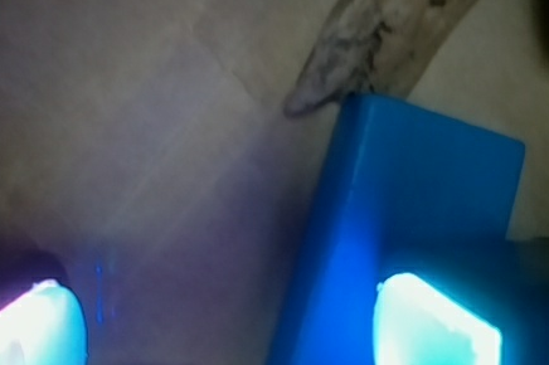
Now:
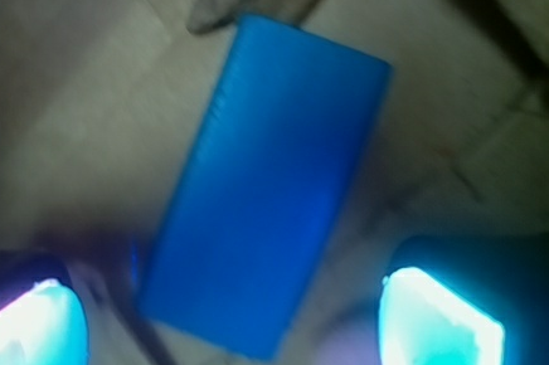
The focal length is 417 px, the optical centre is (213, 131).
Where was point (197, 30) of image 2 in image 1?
[297, 111]
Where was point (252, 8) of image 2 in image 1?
[358, 84]
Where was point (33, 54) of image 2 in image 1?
[104, 142]
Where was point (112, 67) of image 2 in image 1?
[194, 153]
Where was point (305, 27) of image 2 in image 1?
[405, 99]
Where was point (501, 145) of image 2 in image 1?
out of view
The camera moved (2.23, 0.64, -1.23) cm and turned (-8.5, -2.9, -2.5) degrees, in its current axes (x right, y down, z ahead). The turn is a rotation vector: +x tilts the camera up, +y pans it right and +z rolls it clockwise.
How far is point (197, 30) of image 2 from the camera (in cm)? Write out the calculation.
Match in image 1: (297, 111)
Lens distortion: small
Corrected for the turn = (297, 111) rotated by (8.5, 2.9, 2.5) degrees = (323, 52)
Disparity in x = 323 - 197 = 126 px
Pixels from centre = 323 - 213 = 110 px
Depth = (focal length * move right - pixels from centre * move ahead) / disparity = (417 * 2.23 - 110 * (-1.23)) / 126 = (929.91 - (-135.3)) / 126 = 1065.21 / 126 = 8.5 cm
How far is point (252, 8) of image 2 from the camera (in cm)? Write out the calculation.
Match in image 1: (358, 84)
Lens distortion: small
Corrected for the turn = (358, 84) rotated by (8.5, 2.9, 2.5) degrees = (390, 25)
Disparity in x = 390 - 252 = 138 px
Pixels from centre = 390 - 213 = 177 px
Depth = (focal length * move right - pixels from centre * move ahead) / disparity = (417 * 2.23 - 177 * (-1.23)) / 138 = (929.91 - (-217.71)) / 138 = 1147.62 / 138 = 8.3 cm
